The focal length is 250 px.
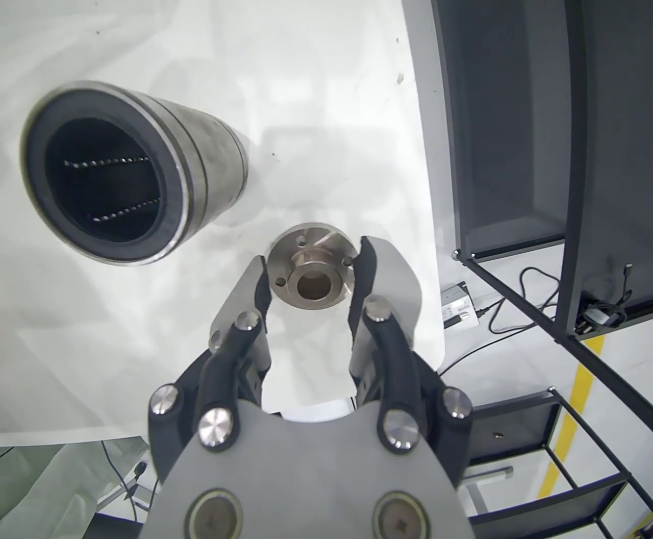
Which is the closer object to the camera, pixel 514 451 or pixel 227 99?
pixel 227 99

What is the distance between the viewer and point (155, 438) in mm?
62

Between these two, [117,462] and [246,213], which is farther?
[117,462]

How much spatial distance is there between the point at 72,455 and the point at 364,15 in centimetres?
101.8

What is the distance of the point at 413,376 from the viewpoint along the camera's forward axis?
0.069 meters

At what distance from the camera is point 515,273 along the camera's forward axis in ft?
2.714

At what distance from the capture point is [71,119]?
58 mm

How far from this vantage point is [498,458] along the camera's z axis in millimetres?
1073

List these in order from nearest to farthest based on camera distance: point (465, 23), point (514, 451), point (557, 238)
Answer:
point (465, 23)
point (557, 238)
point (514, 451)

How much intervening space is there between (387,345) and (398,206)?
8.5 cm

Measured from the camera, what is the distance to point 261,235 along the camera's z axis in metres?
0.143

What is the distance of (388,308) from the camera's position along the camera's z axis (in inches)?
3.51

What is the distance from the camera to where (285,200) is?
13.4 centimetres

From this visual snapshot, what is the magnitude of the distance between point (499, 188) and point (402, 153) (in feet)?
2.457

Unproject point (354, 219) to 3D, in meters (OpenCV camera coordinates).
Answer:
(0.020, -0.023, 0.139)

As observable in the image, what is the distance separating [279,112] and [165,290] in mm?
130

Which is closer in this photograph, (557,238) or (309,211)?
(309,211)

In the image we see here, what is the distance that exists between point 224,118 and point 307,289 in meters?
0.095

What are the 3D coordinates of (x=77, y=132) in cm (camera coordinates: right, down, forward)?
(-7.0, -3.7, 6.5)

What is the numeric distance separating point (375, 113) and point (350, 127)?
0.014 m

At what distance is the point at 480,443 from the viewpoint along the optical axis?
1045mm

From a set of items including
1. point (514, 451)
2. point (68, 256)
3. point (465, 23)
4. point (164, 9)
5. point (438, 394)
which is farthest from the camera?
point (514, 451)

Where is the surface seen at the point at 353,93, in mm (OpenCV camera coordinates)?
(17, -80, 113)
